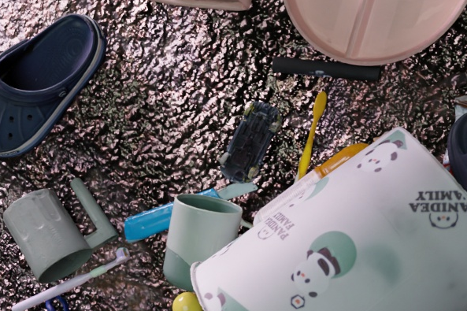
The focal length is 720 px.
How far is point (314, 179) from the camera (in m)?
0.801
